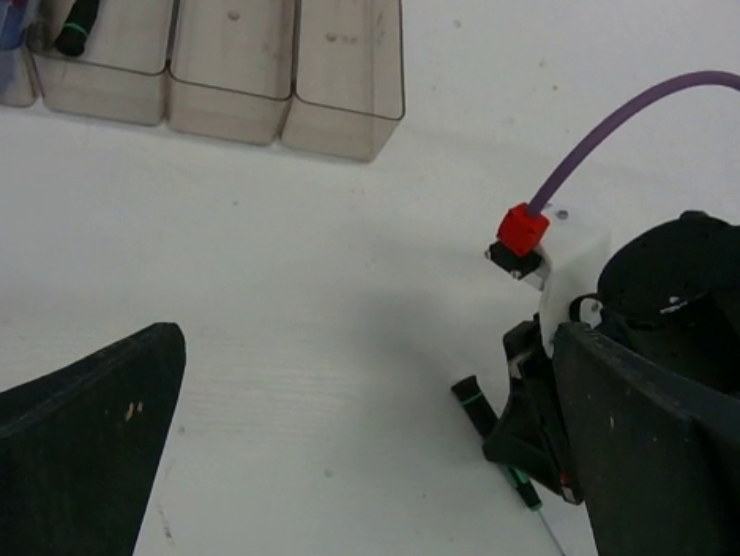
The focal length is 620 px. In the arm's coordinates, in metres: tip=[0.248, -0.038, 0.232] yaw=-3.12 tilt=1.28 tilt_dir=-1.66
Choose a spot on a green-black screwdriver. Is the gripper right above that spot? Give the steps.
Green-black screwdriver: at (79, 22)
Where the gripper would land: (238, 440)
Offset right in the image ~ -0.131 m
Offset up in the image ~ 0.268 m
Image right, in the arm's axes = (cos(yaw), sin(yaw)) = (cos(-3.12), sin(-3.12)) = (-1.000, -0.022)
Image up, in the arm's axes = (-sin(yaw), cos(yaw)) = (0.022, -1.000)
Move = offset right * image right + offset up * image up = -0.131 * (-1.000, -0.022) + 0.268 * (0.022, -1.000) = (0.137, -0.265) m
Target = tip + move = (0.248, -0.038) + (0.137, -0.265) = (0.385, -0.303) m
Distance to move = sqrt(0.137**2 + (-0.265)**2) = 0.298 m
Lined up (within 0.02 m)? 0.298 >= 0.02, so no
